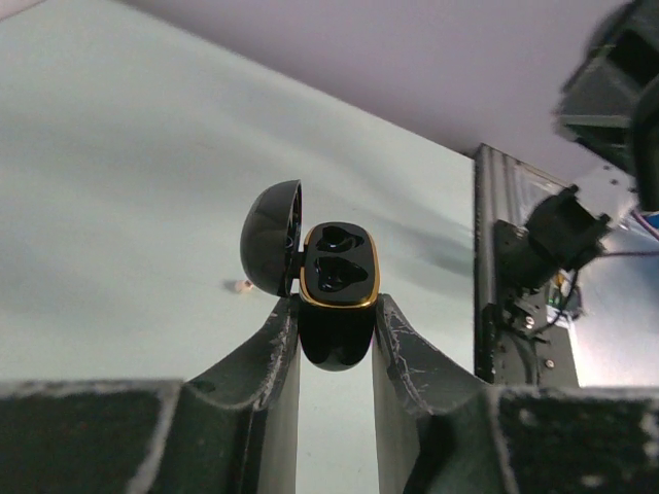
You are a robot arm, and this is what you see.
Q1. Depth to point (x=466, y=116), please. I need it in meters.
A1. 0.790 meters.

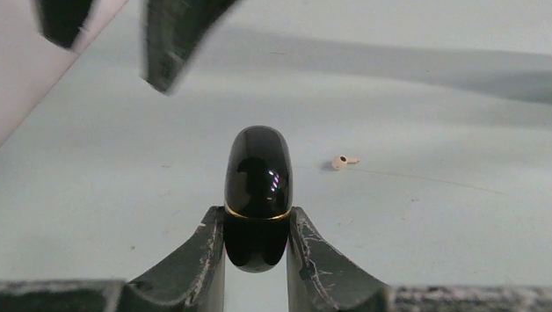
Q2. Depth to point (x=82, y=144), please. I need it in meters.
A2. 0.479 meters.

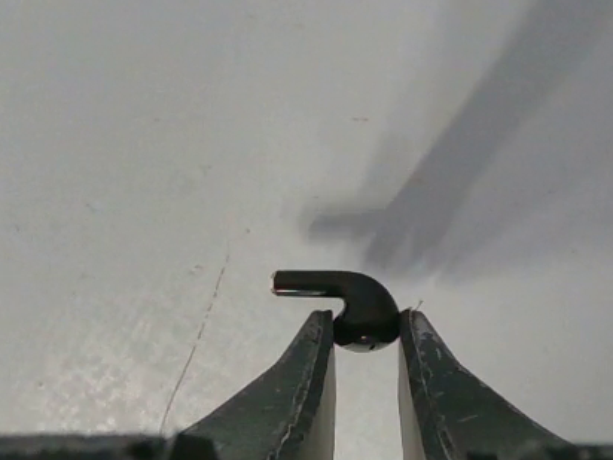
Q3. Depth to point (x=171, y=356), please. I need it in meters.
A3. 0.176 meters.

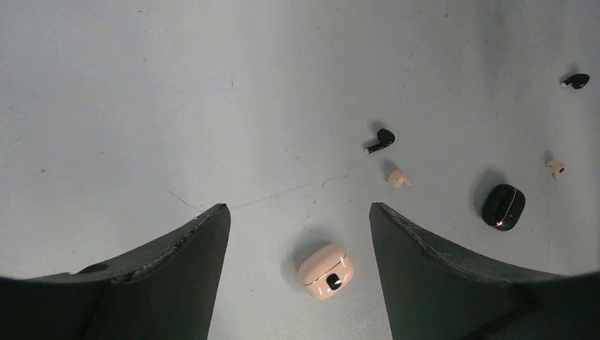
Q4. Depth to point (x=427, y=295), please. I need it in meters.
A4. 0.097 meters.

